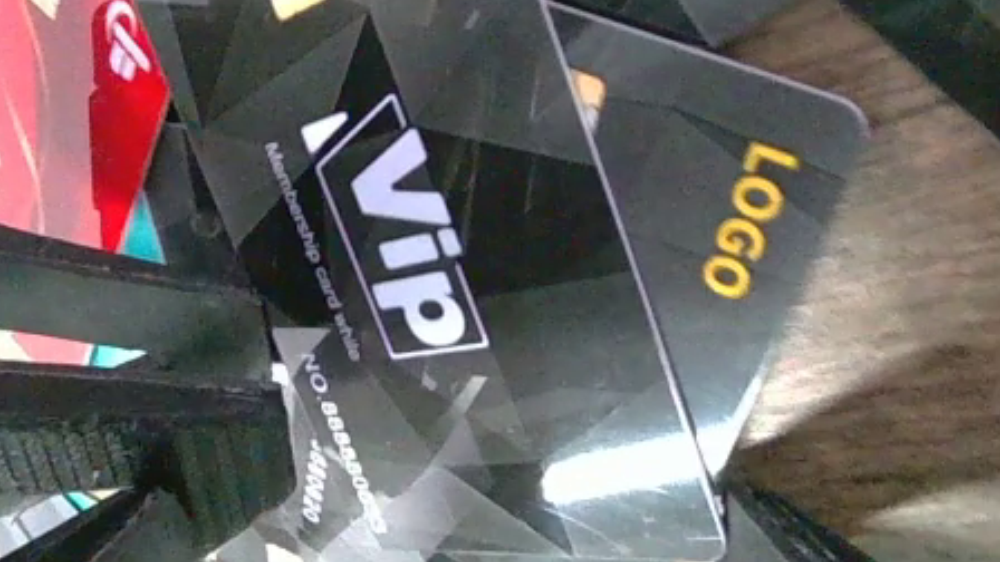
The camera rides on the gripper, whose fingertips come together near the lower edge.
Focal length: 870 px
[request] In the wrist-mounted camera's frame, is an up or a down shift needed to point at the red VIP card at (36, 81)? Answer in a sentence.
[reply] Pointing the TCP at the red VIP card at (36, 81) means moving it in the image up.
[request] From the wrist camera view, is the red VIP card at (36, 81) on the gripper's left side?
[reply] Yes.
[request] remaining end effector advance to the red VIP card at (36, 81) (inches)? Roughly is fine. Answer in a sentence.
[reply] The red VIP card at (36, 81) lies ahead of the gripper tips, along the gripper axis, by 2 in.
